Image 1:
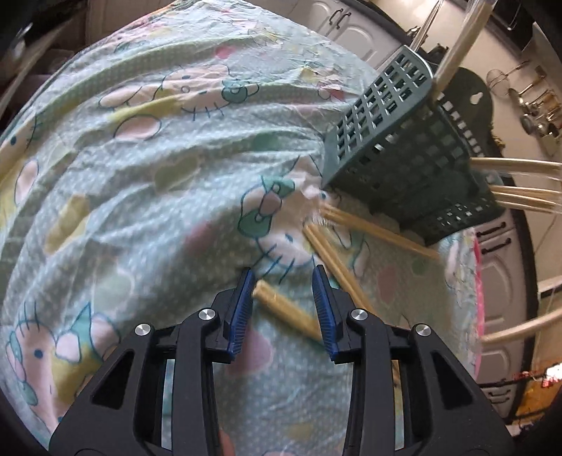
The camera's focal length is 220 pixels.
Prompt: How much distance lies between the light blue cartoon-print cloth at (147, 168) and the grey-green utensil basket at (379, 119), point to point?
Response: Somewhere around 0.148 metres.

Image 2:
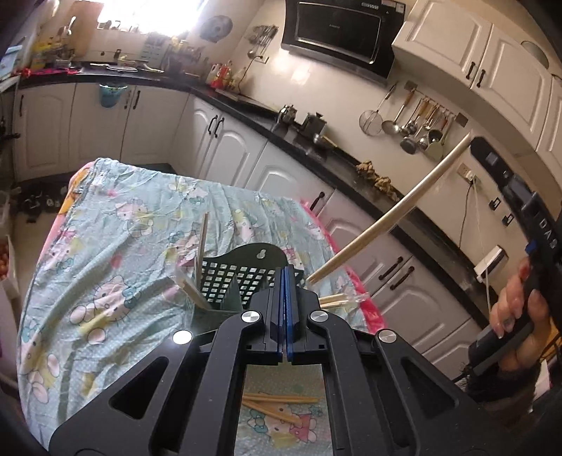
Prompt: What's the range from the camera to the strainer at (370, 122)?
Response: Approximately 1.110 metres.

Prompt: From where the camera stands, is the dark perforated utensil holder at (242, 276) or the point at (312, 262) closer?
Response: Looks like the dark perforated utensil holder at (242, 276).

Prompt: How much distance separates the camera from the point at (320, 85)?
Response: 1.259 metres, roughly.

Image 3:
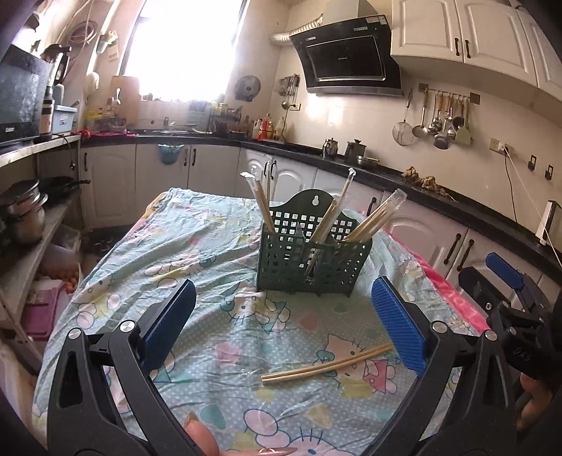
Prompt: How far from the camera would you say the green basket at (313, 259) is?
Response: Maybe 0.327 metres.

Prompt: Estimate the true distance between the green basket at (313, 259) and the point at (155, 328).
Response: My estimate is 0.279 metres.

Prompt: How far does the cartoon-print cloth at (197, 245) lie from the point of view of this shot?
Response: About 0.424 metres.

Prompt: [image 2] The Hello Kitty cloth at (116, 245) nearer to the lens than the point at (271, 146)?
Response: yes

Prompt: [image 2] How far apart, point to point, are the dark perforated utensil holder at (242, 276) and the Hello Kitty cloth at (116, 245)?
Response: Around 0.248 metres.

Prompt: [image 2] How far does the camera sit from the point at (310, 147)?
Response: It's 0.972 metres away.

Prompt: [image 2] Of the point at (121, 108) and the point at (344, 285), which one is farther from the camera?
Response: It would be the point at (121, 108).

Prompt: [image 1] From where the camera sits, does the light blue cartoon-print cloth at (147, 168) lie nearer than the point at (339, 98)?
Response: yes

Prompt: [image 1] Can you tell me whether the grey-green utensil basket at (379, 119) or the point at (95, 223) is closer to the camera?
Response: Going with the point at (95, 223).

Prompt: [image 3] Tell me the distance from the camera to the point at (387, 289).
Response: Approximately 0.094 metres.

